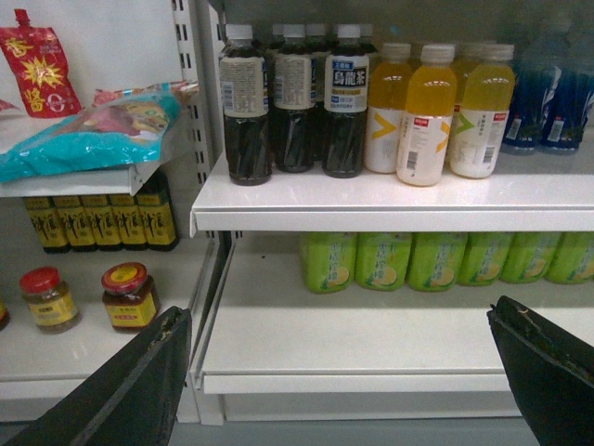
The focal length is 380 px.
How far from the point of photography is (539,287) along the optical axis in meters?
0.76

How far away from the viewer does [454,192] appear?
54.0cm

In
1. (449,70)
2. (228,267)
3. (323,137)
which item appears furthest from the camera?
(228,267)

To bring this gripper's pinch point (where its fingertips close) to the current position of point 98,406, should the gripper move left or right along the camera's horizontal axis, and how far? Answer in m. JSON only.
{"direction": "left", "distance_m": 0.044}

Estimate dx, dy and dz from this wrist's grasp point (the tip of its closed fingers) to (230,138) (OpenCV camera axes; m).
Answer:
(-0.110, -0.150, 0.430)

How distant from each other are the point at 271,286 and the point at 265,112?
373 millimetres

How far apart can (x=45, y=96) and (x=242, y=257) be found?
1.615 ft

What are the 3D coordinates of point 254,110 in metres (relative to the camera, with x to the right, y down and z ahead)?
(-0.064, -0.162, 0.510)

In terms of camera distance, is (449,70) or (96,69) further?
(96,69)

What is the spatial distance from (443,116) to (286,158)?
0.24 m

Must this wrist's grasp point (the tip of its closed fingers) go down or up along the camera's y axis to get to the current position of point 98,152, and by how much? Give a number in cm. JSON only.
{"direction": "up", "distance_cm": 11.3}

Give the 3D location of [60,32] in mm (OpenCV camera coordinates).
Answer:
(-450, -368, 699)

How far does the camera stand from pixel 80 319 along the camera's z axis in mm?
684

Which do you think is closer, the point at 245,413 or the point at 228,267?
the point at 245,413

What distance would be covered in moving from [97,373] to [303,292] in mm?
691

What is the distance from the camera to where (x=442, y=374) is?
59.8 cm

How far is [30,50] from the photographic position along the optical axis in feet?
2.19

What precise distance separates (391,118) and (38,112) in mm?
654

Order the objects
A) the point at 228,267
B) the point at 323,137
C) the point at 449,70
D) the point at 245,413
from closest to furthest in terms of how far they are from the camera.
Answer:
the point at 449,70 → the point at 323,137 → the point at 245,413 → the point at 228,267

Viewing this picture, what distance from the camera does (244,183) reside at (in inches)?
22.07

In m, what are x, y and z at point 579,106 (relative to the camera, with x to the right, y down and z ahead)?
(0.485, -0.214, 0.645)

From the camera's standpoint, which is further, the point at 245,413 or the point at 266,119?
the point at 245,413

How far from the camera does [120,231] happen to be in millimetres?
848

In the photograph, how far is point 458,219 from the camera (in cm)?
50.2

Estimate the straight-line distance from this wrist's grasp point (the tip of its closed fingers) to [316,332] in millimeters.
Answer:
586

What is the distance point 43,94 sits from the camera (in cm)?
69.7

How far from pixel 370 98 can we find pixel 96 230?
0.66 metres
